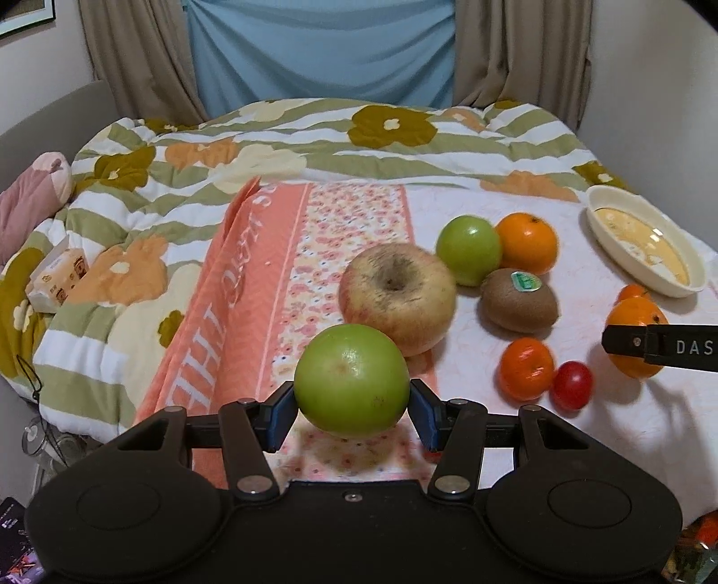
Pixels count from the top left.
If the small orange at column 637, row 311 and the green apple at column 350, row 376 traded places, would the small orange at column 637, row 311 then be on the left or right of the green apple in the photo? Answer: left
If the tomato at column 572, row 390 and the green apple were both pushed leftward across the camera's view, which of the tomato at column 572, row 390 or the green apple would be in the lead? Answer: the green apple
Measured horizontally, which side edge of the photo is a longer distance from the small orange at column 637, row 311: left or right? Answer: left
